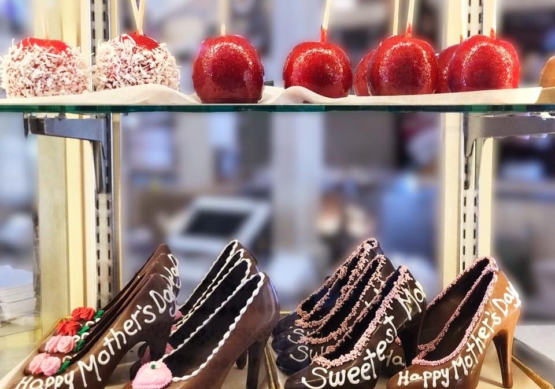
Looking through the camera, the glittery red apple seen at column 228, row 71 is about 90.8 cm away.
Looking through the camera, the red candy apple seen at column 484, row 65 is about 91.9 cm away.
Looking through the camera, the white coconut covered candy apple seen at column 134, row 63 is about 93.4 cm away.
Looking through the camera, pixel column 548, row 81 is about 98.9 cm away.
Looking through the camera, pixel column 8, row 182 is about 128.1 cm away.
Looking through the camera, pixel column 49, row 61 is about 91.6 cm away.
